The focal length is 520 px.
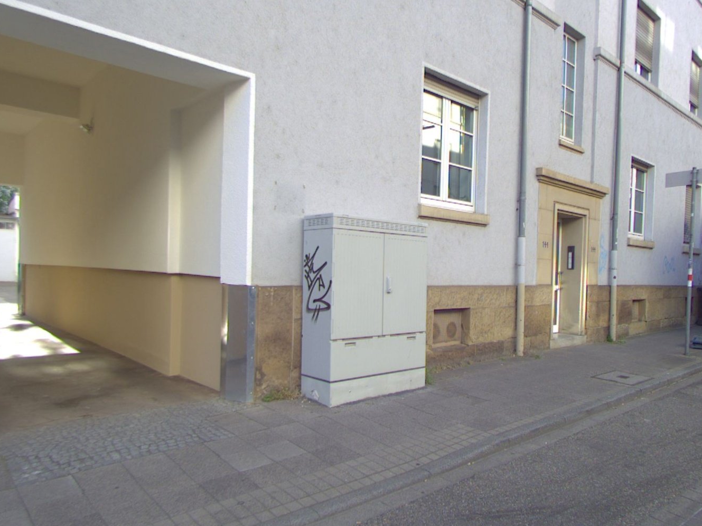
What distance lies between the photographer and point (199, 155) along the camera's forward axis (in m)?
5.98

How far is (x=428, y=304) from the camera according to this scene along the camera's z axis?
6815 millimetres

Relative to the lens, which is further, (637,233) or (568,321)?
(637,233)

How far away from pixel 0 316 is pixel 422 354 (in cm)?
1050

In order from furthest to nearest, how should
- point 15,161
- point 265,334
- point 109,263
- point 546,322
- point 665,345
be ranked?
point 15,161, point 665,345, point 546,322, point 109,263, point 265,334

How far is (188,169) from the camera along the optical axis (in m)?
6.24

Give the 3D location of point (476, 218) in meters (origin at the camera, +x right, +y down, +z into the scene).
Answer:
(1.80, -0.62, 7.42)

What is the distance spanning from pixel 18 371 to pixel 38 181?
263 inches

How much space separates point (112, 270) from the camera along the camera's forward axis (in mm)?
8127

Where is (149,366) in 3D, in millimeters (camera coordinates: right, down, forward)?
(-2522, 1269, 6715)

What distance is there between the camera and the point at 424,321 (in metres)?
5.95

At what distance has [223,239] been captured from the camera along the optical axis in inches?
212

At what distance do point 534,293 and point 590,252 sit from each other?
7.08 ft

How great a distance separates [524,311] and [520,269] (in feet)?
2.09

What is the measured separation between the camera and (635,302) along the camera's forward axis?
11.7m

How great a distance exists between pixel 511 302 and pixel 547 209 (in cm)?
185

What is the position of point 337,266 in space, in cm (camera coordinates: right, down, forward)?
(-13, 4, 513)

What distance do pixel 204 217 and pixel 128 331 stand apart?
8.72 ft

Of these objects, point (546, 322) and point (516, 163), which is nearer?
point (516, 163)

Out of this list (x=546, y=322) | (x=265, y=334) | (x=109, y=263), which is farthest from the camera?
(x=546, y=322)

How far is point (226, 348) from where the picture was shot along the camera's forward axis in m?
5.31

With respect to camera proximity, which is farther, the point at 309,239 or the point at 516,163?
the point at 516,163

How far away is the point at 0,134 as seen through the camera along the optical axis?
12611mm
